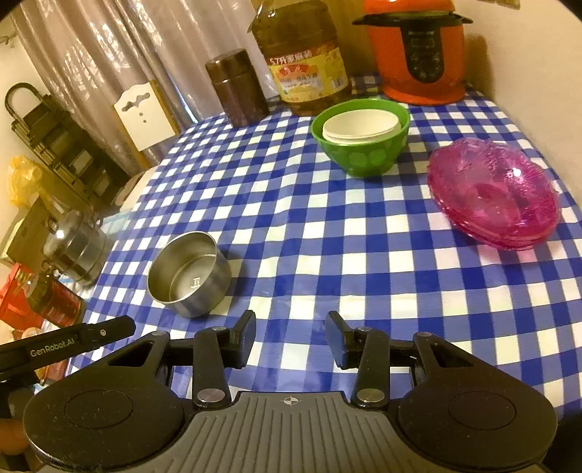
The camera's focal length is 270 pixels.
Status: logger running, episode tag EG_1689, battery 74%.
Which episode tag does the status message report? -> EG_1689
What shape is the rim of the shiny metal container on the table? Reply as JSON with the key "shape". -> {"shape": "round"}
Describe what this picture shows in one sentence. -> A black gripper reaches over a table with a checked cloth, on which sit a metal container, a green bowl, translucent pink dishes, a large bottle and an orange cooker.
Please compare the blue-and-white checked tablecloth seen at 327,254 and the spot at pixel 176,91 and say which is nearer to the camera. -> the blue-and-white checked tablecloth seen at 327,254
